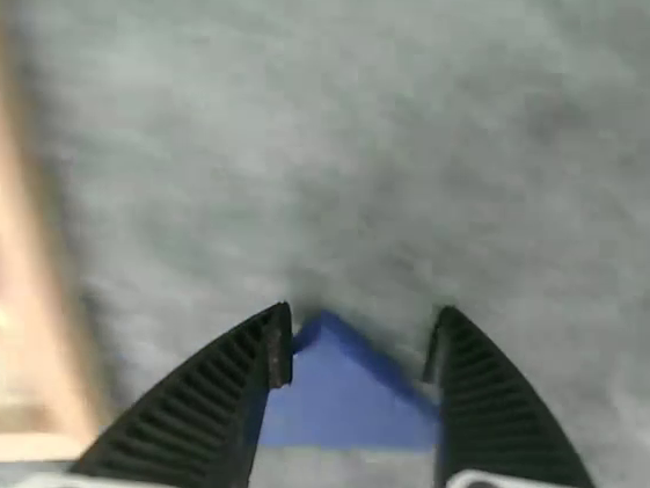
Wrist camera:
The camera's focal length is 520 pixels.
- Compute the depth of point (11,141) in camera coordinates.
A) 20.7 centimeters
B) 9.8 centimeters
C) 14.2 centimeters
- B)
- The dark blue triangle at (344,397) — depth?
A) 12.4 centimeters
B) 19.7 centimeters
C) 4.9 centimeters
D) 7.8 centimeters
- A)
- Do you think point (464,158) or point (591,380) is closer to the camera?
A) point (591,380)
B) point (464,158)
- B)
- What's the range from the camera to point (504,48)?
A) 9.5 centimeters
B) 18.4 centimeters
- A)
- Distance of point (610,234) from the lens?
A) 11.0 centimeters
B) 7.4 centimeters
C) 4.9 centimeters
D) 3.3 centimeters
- A)
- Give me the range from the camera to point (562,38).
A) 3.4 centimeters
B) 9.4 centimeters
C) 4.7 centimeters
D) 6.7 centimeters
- B)
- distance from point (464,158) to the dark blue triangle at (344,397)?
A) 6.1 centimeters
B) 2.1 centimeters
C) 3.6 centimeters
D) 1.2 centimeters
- A)
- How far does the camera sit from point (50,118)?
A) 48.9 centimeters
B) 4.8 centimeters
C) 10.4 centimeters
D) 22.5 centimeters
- C)
